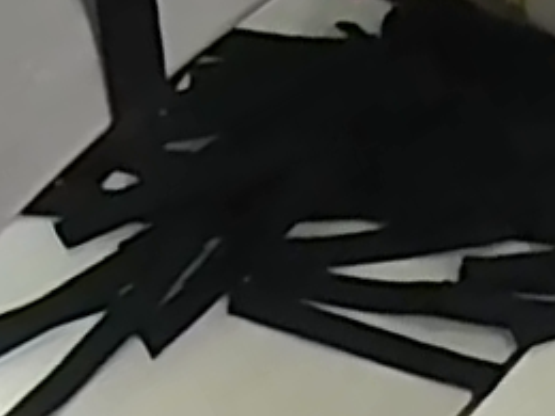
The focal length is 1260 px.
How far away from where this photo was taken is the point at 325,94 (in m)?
0.388

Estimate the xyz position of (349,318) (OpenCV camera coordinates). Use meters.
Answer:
(0.020, 0.031, 0.355)

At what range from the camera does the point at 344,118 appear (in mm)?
383

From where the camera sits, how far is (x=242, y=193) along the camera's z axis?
376mm

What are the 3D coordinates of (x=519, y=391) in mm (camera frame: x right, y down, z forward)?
(66, 50, 337)

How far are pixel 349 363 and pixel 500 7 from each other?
0.122m

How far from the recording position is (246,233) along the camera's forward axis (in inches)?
14.55

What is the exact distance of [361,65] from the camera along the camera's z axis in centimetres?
39.1

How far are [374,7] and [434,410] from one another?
135mm

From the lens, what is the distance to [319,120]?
0.383 metres

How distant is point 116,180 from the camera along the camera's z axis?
1.257 feet

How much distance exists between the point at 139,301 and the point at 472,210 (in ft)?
0.322

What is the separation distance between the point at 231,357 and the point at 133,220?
5.2 cm

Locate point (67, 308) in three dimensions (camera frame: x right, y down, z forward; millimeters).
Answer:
(-58, 29, 367)

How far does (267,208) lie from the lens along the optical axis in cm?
37.3

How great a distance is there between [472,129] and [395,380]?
8.0 centimetres

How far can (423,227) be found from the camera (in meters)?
0.366

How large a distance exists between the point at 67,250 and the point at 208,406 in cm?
6.4
